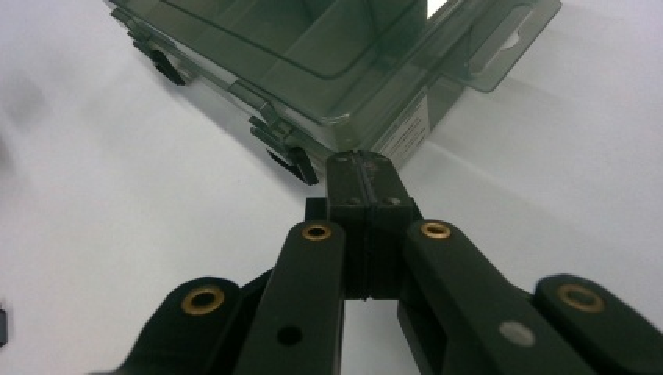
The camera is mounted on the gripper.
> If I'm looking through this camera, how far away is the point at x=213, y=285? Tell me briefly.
Roughly 6.2 cm from the viewpoint.
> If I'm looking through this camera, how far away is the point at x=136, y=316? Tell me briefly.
Roughly 14.9 cm from the viewpoint.
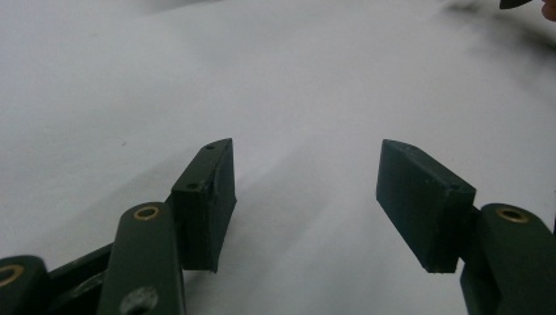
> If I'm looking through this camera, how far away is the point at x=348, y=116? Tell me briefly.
Roughly 16.5 cm from the viewpoint.
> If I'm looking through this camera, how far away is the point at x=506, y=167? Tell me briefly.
Roughly 18.6 cm from the viewpoint.
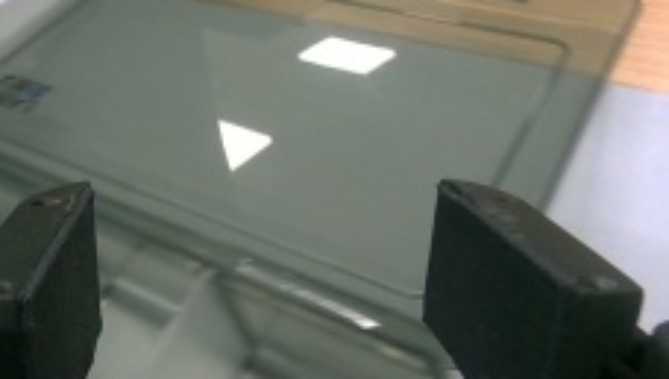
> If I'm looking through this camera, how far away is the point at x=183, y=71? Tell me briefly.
Roughly 22.4 cm from the viewpoint.
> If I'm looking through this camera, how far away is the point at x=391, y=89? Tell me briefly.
Roughly 20.6 cm from the viewpoint.
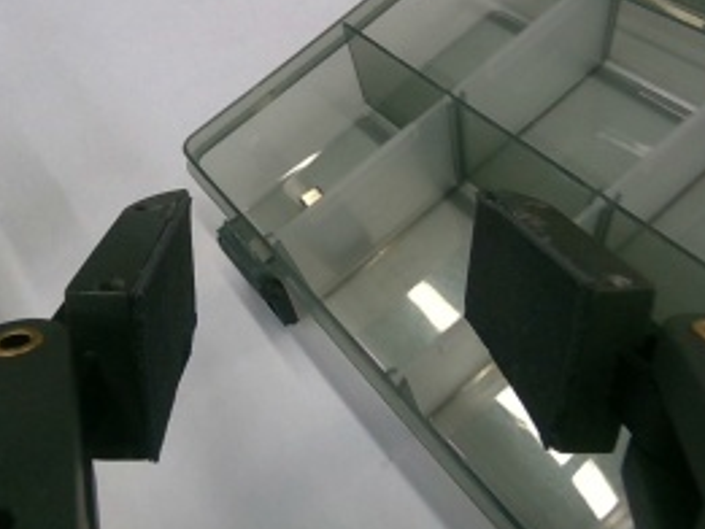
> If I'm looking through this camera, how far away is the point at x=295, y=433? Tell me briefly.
Roughly 17.0 cm from the viewpoint.
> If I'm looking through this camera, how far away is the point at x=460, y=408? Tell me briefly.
Roughly 16.3 cm from the viewpoint.
